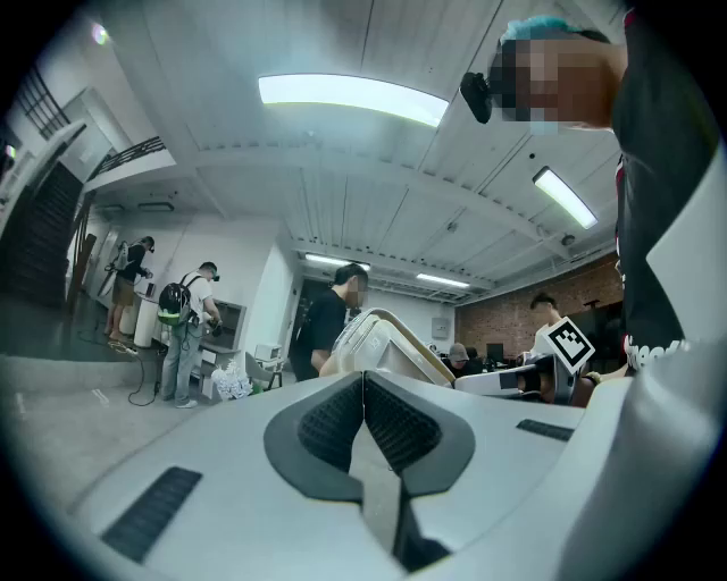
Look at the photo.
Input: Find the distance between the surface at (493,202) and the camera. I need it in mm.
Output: 1822
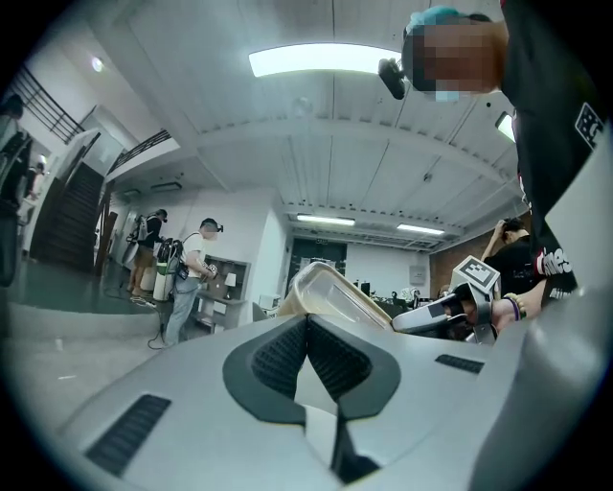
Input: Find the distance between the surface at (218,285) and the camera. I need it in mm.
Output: 2306
